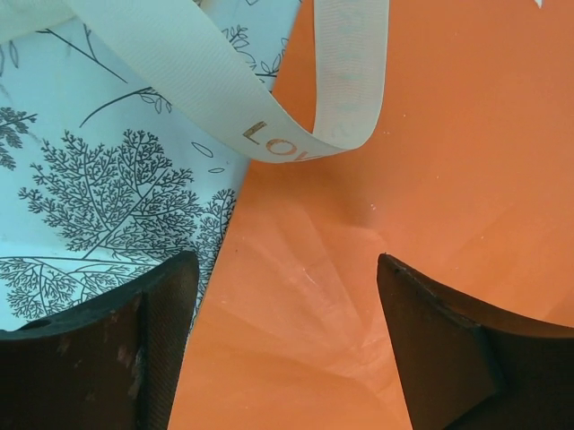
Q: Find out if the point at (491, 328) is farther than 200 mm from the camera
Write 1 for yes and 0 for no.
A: 0
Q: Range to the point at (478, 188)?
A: Approx. 16.7 cm
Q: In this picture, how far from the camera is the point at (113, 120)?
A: Approx. 12.2 cm
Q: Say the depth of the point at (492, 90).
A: Approx. 14.5 cm
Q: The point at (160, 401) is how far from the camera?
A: Approx. 10.6 cm
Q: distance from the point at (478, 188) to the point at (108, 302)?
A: Approx. 16.2 cm
